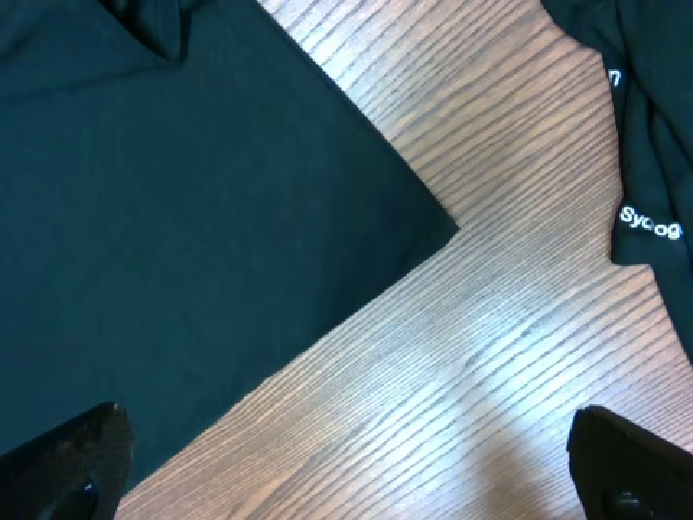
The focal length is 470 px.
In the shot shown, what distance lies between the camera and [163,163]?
31.3 cm

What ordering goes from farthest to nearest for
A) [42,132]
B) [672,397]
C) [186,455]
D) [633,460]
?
[186,455] > [672,397] > [42,132] > [633,460]

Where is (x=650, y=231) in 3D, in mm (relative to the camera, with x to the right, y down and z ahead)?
(192, -18, 293)

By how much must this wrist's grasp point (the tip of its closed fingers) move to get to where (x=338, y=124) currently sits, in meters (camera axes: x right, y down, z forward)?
(-0.005, -0.121, 0.204)

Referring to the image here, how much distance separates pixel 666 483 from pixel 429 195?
0.252 meters

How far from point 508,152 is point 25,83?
0.316 meters

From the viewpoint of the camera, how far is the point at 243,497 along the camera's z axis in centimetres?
38.8

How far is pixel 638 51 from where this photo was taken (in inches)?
10.05

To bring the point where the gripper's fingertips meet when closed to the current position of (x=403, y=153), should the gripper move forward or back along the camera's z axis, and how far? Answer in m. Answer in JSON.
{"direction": "forward", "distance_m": 0.207}

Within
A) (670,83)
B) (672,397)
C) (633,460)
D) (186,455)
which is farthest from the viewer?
(186,455)

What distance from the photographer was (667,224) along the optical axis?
0.944 feet

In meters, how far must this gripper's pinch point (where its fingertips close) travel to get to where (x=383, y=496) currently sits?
0.326

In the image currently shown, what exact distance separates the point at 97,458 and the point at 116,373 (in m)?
0.312

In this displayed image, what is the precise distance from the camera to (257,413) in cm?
36.5

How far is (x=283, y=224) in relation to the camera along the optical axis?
12.60 inches

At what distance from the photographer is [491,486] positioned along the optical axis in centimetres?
37.0

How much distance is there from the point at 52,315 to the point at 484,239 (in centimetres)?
32.0

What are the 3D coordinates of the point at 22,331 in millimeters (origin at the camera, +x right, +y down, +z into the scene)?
(-247, 54, 356)

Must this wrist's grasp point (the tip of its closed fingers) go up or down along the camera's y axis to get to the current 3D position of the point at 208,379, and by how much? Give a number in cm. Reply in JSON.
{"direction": "down", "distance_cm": 5.6}

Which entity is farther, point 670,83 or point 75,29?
point 75,29

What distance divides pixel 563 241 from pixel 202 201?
245 mm

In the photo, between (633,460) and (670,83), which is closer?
(633,460)

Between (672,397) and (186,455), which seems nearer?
(672,397)

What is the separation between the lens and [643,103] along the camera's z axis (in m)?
0.270

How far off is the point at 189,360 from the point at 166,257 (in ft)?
0.265

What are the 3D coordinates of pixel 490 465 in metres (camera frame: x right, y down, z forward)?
(0.113, 0.161, 0.365)

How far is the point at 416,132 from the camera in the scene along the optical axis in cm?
29.8
